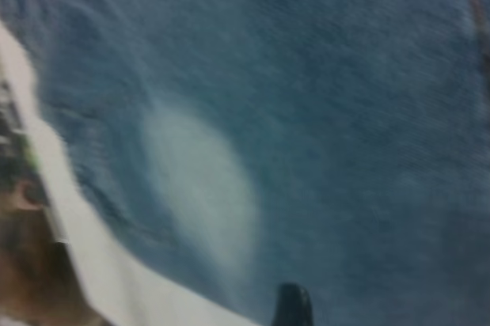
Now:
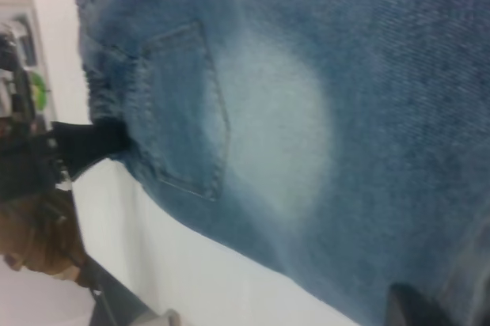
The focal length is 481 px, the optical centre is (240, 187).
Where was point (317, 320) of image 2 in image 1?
out of view
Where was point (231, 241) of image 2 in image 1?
[193, 280]
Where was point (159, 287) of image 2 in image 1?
out of view
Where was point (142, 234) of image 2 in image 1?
[129, 280]
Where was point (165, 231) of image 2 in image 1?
[145, 275]
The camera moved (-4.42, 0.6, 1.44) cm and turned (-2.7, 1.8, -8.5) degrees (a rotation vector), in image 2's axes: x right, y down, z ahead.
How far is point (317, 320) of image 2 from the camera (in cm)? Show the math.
Same point in image 1: out of view, so can't triangulate
Depth ≈ 26.8 cm
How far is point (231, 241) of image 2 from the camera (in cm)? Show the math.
Same point in image 1: (193, 280)
Lens distortion: small
With the camera's turn undone = (193, 280) rotated by (2.7, -1.8, 8.5) degrees = (167, 248)
Disparity in x = 167 - 231 = -64 px
Pixels from centre = 167 - 240 = -73 px
Depth = (focal length · move right - pixels from centre · move ahead) / disparity = (481 · (-4.42) - (-73) · 1.44) / (-64) = (-2126.02 - (-105.12)) / (-64) = -2020.9 / (-64) = 31.6 cm
